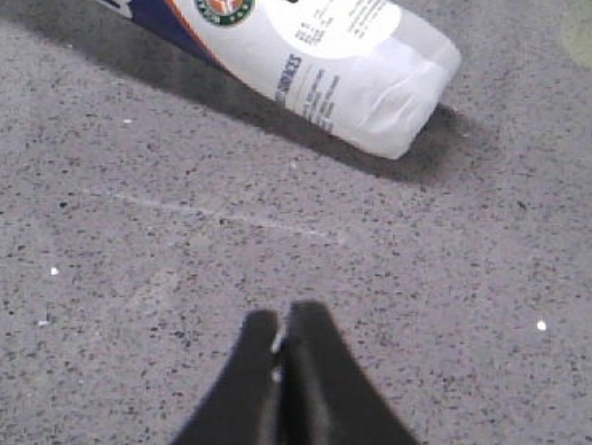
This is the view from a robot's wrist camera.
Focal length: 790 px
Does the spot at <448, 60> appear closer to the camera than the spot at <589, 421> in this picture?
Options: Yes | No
No

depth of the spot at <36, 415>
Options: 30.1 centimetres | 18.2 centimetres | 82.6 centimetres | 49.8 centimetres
30.1 centimetres

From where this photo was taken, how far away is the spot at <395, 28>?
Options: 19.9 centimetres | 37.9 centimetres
37.9 centimetres

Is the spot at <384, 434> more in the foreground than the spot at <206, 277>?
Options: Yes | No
Yes

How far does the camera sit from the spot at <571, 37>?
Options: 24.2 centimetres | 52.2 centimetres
52.2 centimetres

